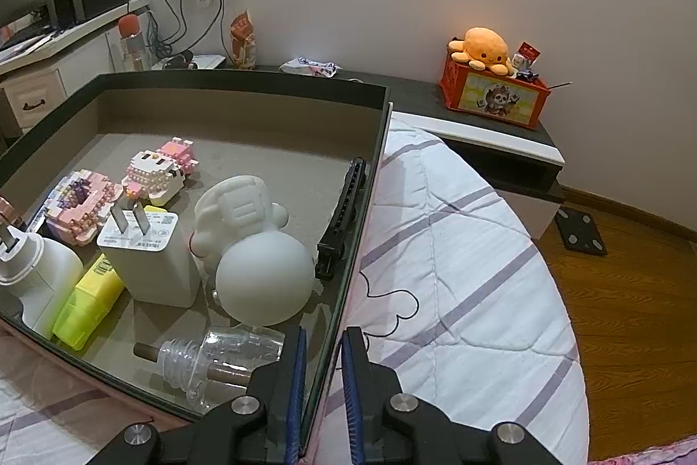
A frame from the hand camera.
<question>Given that the box seen at (478, 92) won't move, must the white ball go left or right to reach it?</question>
<answer>right</answer>
<question>Is the white ball narrow enough for the fingers, given they open to 10 centimeters?</question>
<answer>yes</answer>
<question>to bring the box seen at (478, 92) to the white ball, closer to camera or farther from camera?</question>
<answer>closer</answer>
<question>I need the image direction: is the white ball up or down from the box seen at (478, 92) in this shot?</question>
<answer>down</answer>
